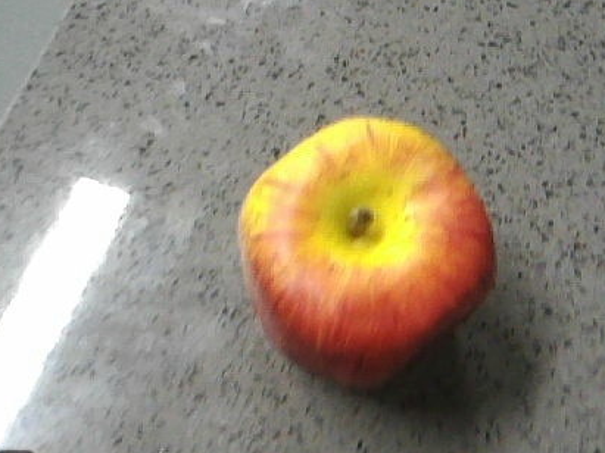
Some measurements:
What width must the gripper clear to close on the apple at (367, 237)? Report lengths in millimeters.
64 millimeters
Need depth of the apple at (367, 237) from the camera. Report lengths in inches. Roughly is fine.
The depth is 7 inches.
